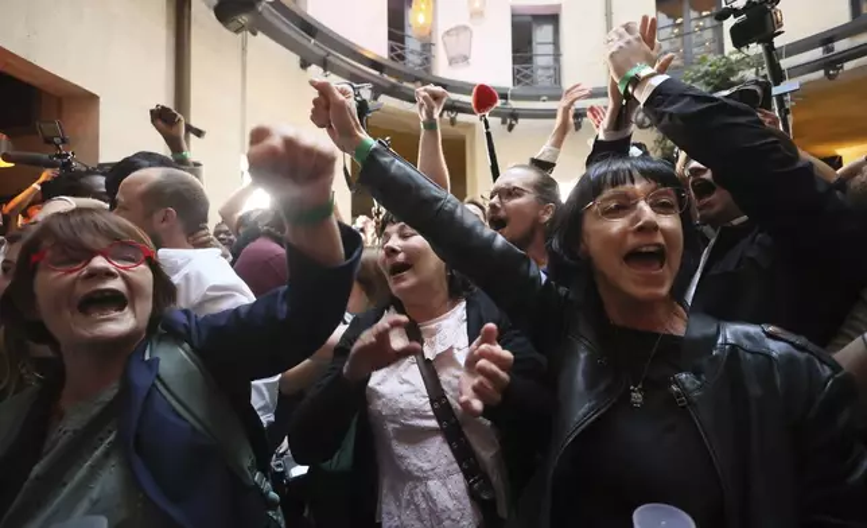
Input: Give an estimate of the overall length of the red fuzzy microphone near (482, 111). [m] Leave out the unit.
Output: 0.29
Input: I'm about to grab the lanyard strap. How wide is it, in m? Leave out the unit.
Output: 0.03
Input: Distance from the red fuzzy microphone near (482, 111) to the bald man near (185, 261), in m? Leave out the unit.
Output: 1.15
